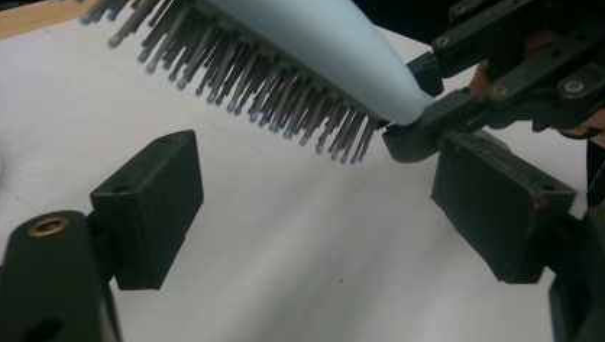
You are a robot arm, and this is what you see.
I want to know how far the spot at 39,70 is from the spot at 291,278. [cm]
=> About 27.4 centimetres.
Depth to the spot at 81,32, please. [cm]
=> About 30.8 centimetres.
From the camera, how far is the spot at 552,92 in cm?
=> About 11.6 centimetres.
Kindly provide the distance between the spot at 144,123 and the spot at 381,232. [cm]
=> About 19.2 centimetres.
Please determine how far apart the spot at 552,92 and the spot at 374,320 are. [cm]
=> About 13.4 centimetres.
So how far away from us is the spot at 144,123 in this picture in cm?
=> About 23.9 centimetres.
